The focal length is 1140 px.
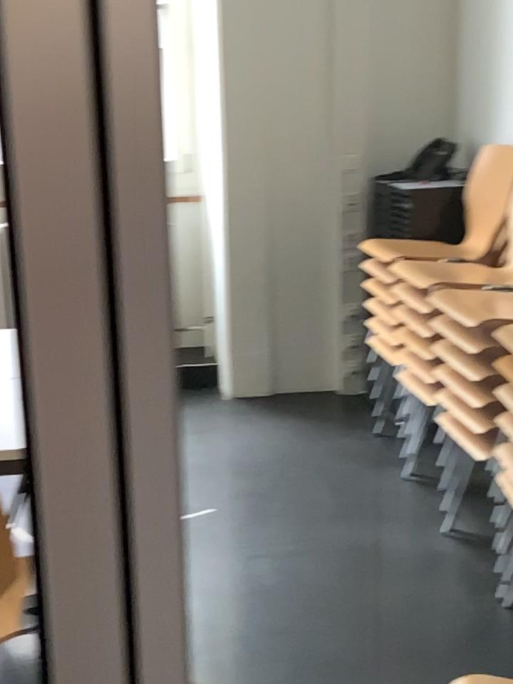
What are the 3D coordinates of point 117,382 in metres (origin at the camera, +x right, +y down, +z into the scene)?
(-0.09, 0.03, 0.73)

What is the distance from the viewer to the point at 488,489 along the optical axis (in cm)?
258

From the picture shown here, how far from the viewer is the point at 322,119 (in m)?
2.31

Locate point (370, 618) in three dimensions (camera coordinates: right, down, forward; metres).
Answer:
(0.28, 0.67, 2.77)

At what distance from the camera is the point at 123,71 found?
2.21ft

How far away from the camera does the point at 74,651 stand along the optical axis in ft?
2.51

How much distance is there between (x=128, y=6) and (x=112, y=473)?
29 centimetres

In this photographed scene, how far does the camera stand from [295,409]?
2.45m

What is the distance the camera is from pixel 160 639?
773 millimetres

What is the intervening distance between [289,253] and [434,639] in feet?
3.55

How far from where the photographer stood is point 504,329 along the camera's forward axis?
2.53 m

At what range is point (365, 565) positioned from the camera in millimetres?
2650

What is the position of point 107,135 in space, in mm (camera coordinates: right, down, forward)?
(-89, -123, 680)

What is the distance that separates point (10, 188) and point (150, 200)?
0.28 feet

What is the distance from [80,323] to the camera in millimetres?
714
